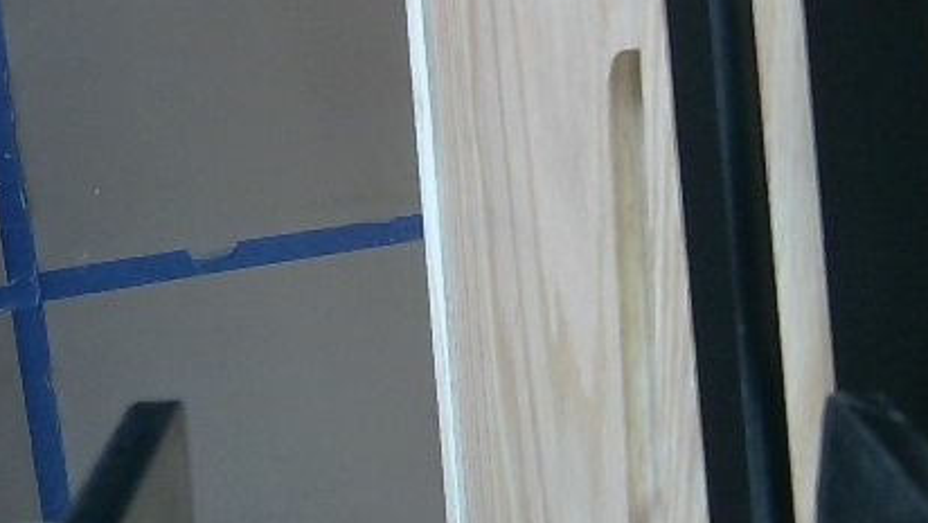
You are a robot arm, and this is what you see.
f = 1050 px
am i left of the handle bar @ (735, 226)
Yes.
